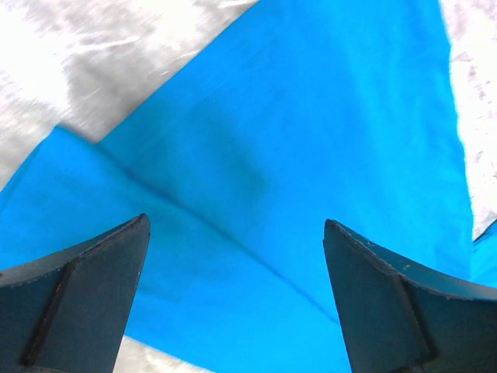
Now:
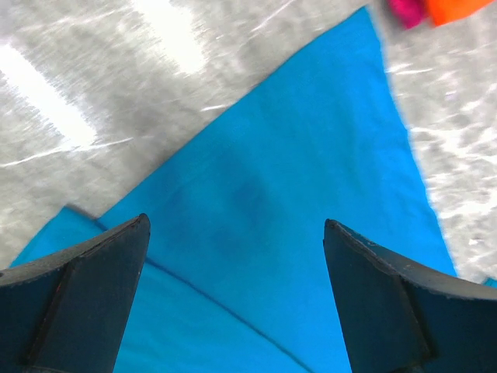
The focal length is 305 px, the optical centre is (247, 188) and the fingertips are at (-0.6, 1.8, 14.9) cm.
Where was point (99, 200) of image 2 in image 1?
[100, 119]
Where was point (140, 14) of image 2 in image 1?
out of view
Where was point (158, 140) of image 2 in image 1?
[169, 43]
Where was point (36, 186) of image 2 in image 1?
[19, 98]
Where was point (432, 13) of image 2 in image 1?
out of view
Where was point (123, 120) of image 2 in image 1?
[125, 13]
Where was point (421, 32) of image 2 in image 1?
out of view
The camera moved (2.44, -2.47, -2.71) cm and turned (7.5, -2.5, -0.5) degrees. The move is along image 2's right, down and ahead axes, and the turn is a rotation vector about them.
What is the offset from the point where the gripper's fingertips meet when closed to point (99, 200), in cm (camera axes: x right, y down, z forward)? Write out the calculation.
Match in image 1: (100, 119)
Lens distortion: small
With the camera's turn undone = (100, 119) rotated by (-7.5, 2.5, 0.5) degrees = (119, 160)
Shift in y = 160 − 200 = -40 px
Pixels from centre = 160 − 188 = -28 px
Depth = (focal length × move down − pixels from centre × move ahead) ÷ shift = (305 × (-2.47) − (-28) × (-2.71)) ÷ (-40) = (-753.35 − 75.88) ÷ (-40) = -829.23 ÷ (-40) = 20.7 cm
Right of the camera = (x − centre x) × depth ÷ focal length = (99 − 247) × 20.7 ÷ 305 = -10.0 cm
Down from the camera = (y − centre y) × depth ÷ focal length = (200 − 188) × 20.7 ÷ 305 = 0.8 cm
Offset = (right, down, depth) − fingertips = (-10.0, 0.8, 20.7) − (-0.6, 1.8, 14.9) = (-9.4, -1.0, 5.8) cm
Would the fingertips close on that exact spot? no
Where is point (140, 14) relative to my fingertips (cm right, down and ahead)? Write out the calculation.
Match in image 1: out of view, so can't triangulate
Estimated depth ≈ 17.2 cm
Right of the camera = (x − centre x) × depth ÷ focal length = (140 − 247) × 17.2 ÷ 305 = -6.0 cm
Down from the camera = (y − centre y) × depth ÷ focal length = (14 − 188) × 17.2 ÷ 305 = -9.8 cm
Offset = (right, down, depth) − fingertips = (-6.0, -9.8, 17.2) − (-0.6, 1.8, 14.9) = (-5.4, -11.6, 2.3) cm
Would the fingertips close on that exact spot? no
